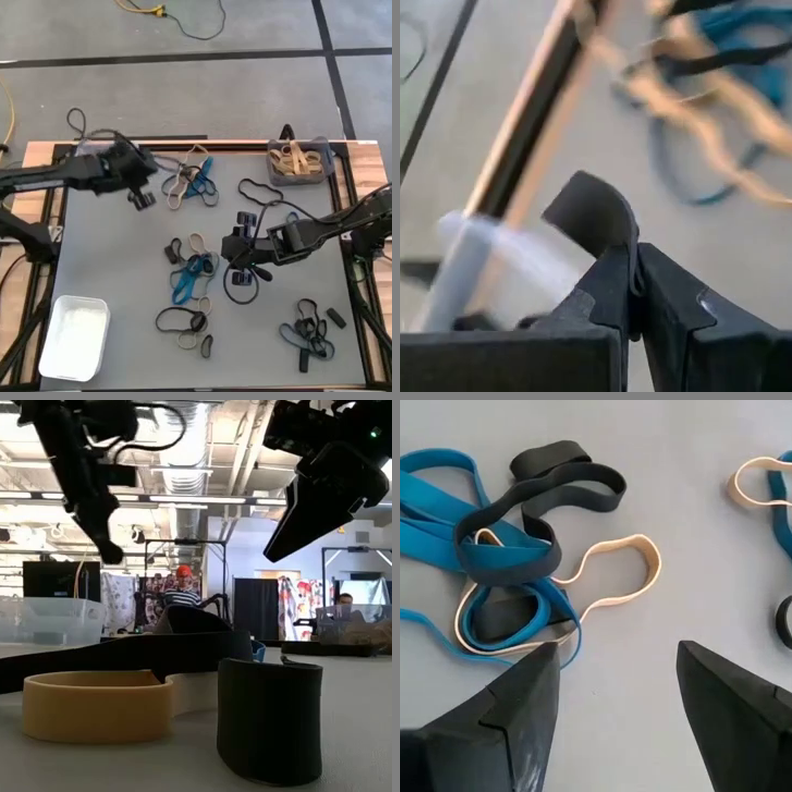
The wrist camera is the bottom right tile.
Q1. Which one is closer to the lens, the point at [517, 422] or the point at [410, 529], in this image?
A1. The point at [410, 529]

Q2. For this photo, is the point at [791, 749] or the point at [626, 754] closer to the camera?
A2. The point at [791, 749]

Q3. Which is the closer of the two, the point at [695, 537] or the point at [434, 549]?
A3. The point at [434, 549]

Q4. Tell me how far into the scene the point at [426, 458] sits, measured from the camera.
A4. 22.2 cm

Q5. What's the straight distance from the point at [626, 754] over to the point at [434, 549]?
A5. 16.3 cm

